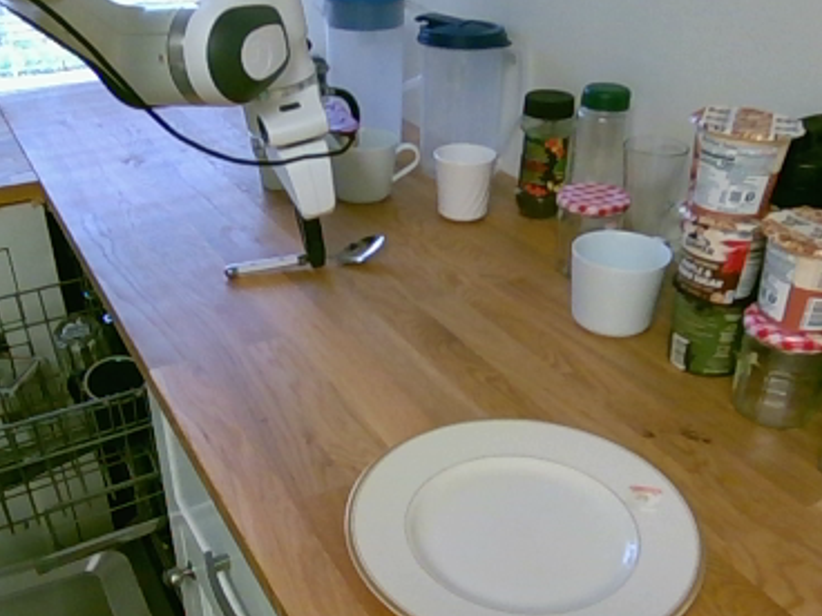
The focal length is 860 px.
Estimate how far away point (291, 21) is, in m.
0.85
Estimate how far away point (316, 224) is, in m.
0.99
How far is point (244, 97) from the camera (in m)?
0.81
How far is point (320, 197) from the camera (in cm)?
88.9
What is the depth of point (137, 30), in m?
0.81
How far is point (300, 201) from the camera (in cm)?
88.6
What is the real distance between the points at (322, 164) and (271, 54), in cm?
11.7
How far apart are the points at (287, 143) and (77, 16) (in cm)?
22.0
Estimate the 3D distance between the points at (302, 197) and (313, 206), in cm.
1.5
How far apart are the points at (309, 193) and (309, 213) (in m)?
0.02
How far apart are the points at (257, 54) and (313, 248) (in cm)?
26.3
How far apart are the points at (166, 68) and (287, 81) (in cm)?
13.0
